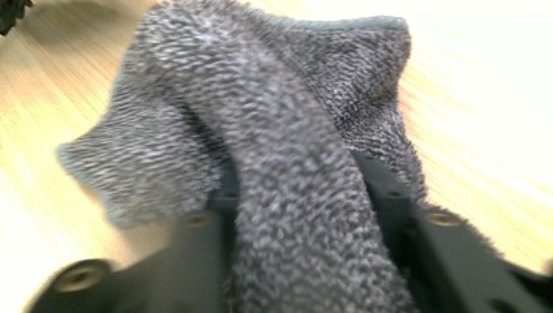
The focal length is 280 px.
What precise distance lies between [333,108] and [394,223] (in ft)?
0.149

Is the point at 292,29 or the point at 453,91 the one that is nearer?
the point at 292,29

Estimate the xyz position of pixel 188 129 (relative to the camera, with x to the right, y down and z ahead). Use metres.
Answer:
(-0.029, -0.009, 0.095)

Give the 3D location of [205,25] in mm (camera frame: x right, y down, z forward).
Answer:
(-22, -40, 87)

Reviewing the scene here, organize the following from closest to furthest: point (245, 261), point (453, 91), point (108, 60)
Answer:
1. point (245, 261)
2. point (453, 91)
3. point (108, 60)

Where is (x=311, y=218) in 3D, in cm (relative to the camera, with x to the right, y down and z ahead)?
(0.8, 1.4, 6.4)

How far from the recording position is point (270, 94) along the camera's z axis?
0.078 metres

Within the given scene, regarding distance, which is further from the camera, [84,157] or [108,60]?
[108,60]

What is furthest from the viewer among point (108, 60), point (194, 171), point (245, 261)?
point (108, 60)

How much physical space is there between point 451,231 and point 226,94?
67 mm

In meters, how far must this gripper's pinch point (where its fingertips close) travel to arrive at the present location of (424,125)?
0.060

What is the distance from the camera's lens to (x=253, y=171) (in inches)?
2.83

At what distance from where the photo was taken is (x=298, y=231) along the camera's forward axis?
0.208 ft

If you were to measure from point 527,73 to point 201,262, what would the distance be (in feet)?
0.564

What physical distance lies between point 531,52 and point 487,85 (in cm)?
3.3

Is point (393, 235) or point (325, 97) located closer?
point (393, 235)

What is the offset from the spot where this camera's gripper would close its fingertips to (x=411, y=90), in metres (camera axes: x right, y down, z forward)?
(0.058, -0.039, 0.027)

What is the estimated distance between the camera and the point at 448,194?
0.320 feet

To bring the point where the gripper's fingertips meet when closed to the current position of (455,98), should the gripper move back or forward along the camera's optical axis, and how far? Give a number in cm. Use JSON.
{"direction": "forward", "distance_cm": 2.3}

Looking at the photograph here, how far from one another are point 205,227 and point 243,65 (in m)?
0.046

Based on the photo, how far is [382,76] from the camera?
10.3cm

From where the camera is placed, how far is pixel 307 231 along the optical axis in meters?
0.063

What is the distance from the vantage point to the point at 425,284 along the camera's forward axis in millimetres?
62

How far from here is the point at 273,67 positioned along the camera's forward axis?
8.2 cm

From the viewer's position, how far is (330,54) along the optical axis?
104mm

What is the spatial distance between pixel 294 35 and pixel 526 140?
0.365ft

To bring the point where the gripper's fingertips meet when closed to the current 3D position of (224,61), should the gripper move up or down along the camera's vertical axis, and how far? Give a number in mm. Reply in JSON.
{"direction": "up", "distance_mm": 34}
